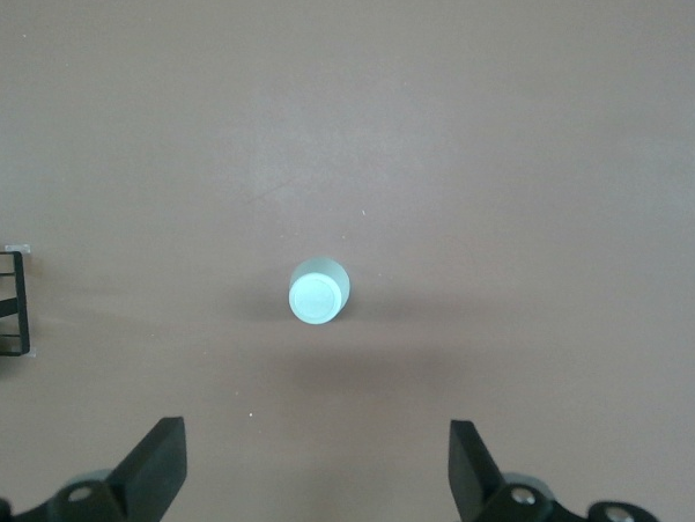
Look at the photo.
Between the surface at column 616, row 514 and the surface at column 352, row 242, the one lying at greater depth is the surface at column 352, row 242.
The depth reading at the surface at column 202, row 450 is 586 millimeters.
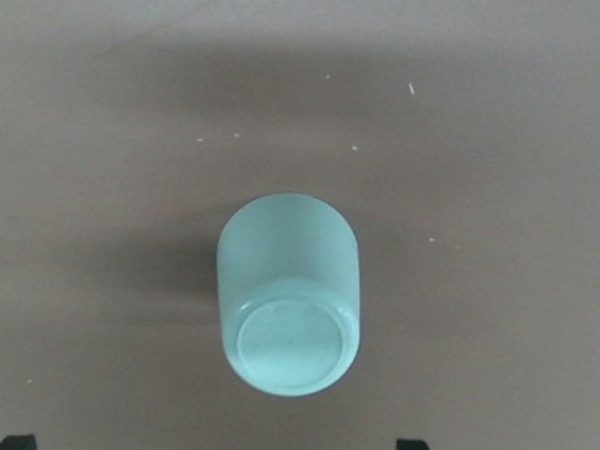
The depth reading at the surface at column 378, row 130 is 301 millimeters.
